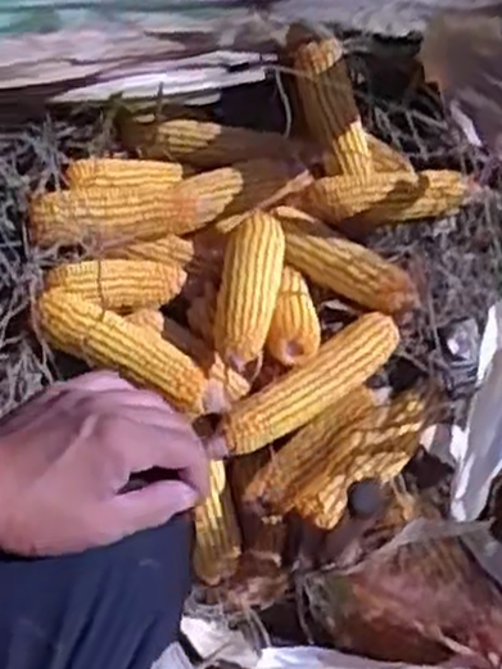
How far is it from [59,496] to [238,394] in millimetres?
532

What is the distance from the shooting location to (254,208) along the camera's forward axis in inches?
41.04

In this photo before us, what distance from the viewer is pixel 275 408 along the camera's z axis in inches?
37.14

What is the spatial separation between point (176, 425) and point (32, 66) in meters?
0.536

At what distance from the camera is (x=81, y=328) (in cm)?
92.2

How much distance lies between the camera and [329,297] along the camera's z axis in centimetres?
101.2

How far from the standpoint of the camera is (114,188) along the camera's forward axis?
999mm

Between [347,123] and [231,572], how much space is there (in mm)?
481

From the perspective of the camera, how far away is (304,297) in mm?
977

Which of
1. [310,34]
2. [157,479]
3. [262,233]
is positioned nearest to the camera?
[157,479]

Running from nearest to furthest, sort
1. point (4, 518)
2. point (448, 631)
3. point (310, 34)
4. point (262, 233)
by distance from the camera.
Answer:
point (4, 518) → point (448, 631) → point (262, 233) → point (310, 34)

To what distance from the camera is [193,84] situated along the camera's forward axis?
3.471 feet

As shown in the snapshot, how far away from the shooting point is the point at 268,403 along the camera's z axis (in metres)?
0.943

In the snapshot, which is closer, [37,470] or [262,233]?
[37,470]

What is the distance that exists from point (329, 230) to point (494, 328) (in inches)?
7.23

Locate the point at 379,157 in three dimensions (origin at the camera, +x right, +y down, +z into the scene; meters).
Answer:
(0.133, -0.185, 1.116)

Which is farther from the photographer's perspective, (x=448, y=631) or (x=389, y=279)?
(x=389, y=279)

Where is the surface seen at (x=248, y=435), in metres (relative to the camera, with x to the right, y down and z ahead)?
(-0.003, 0.092, 0.919)

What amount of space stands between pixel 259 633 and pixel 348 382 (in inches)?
9.64

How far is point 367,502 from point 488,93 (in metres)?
0.372

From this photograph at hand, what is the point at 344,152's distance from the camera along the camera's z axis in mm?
1078

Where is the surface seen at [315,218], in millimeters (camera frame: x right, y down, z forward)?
(63, -116, 1063)

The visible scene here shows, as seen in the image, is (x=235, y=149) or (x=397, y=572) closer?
(x=397, y=572)
